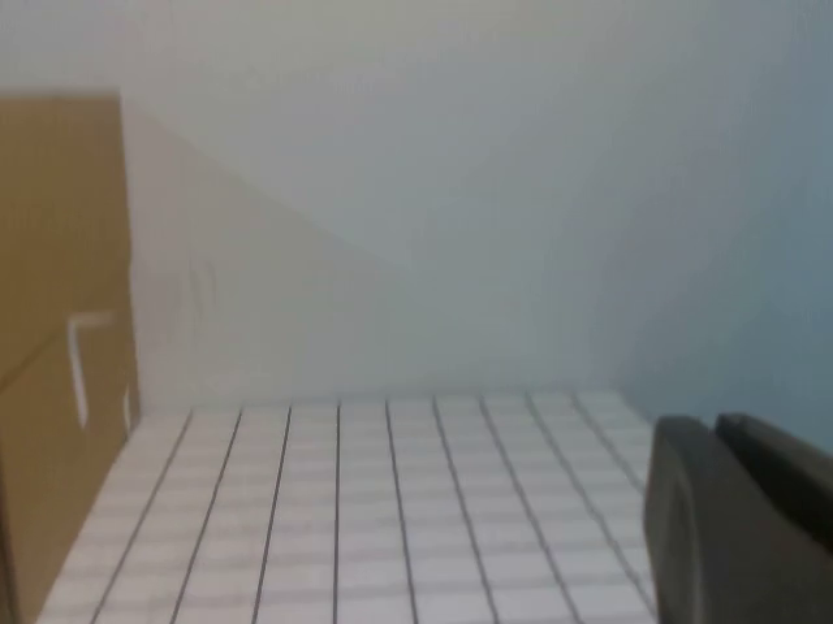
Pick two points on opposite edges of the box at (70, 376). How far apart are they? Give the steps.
Physical size ≈ 32.6 cm
Edges: (70, 96), (70, 550)
Size in pixels = 550 - 96 = 454 px
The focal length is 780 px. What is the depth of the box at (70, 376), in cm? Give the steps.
Distance = focal length × physical size / size in pixels = 780 × 32.6 / 454 = 56.0 cm
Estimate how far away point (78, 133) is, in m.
0.599
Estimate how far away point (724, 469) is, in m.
0.087
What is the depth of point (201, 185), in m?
0.753
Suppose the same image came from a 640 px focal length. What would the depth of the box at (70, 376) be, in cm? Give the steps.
Distance = focal length × physical size / size in pixels = 640 × 32.6 / 454 = 46.0 cm
